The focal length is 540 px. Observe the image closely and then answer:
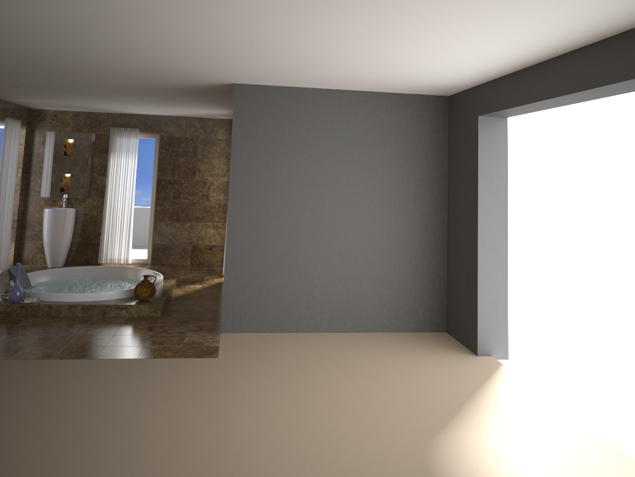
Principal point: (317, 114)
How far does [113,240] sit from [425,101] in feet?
19.1

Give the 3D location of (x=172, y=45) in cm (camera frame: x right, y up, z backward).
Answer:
(-108, 52, -398)

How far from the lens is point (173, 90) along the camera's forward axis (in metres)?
6.28

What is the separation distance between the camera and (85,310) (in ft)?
18.7

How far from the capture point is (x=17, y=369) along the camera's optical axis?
4.15 m

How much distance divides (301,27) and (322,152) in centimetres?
244

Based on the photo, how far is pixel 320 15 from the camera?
312 cm

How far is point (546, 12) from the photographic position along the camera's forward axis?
2.90m

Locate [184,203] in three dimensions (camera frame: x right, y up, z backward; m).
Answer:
(-2.25, -1.49, -9.06)

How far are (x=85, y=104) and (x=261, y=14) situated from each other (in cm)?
579

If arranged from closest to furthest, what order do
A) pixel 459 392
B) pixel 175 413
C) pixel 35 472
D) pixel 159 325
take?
pixel 35 472 → pixel 175 413 → pixel 459 392 → pixel 159 325

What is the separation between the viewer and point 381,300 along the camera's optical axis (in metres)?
5.55

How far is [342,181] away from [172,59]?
2188mm

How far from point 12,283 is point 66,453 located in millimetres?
3946

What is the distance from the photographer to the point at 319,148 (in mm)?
5630

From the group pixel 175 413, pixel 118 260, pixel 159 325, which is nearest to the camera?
pixel 175 413

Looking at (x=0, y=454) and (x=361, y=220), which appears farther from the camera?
(x=361, y=220)

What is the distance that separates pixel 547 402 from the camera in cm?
390

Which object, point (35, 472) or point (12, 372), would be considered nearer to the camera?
point (35, 472)

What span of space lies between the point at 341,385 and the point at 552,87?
108 inches

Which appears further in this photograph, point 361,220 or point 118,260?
point 118,260

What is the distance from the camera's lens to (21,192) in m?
8.58

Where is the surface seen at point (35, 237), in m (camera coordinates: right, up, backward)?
(-4.56, -1.98, -8.67)
